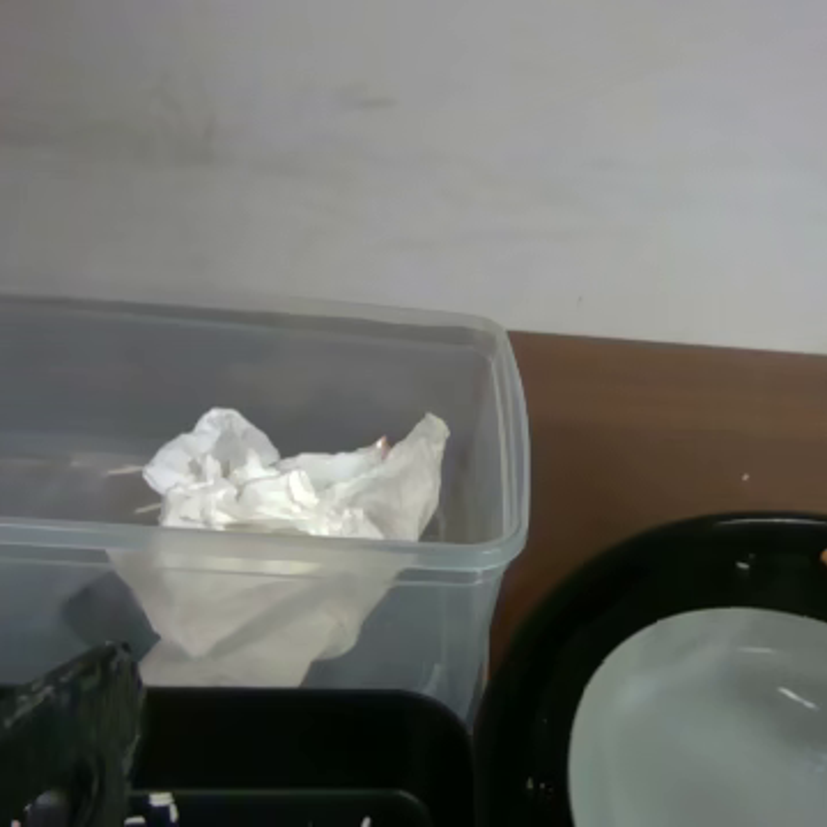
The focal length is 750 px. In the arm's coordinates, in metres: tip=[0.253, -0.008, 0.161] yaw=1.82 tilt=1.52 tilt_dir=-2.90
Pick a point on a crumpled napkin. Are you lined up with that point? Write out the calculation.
Crumpled napkin: pixel (292, 488)
Going straight down, the gripper lands: below the picture
Offset right in the picture: about -0.080 m
Offset up in the picture: about 0.205 m
Picture right, in the arm's axes = (cos(yaw), sin(yaw)) = (cos(1.82), sin(1.82)) = (-0.247, 0.969)
Picture up, in the arm's axes = (-sin(yaw), cos(yaw)) = (-0.969, -0.247)
Move = offset right * picture right + offset up * picture up = -0.080 * (-0.247, 0.969) + 0.205 * (-0.969, -0.247) = (-0.179, -0.128) m
Target = tip + move = (0.253, -0.008) + (-0.179, -0.128) = (0.074, -0.136) m
Length of the move = sqrt((-0.179)^2 + (-0.128)^2) = 0.220 m
Lined up (within 0.02 m)? 0.220 >= 0.02, so no
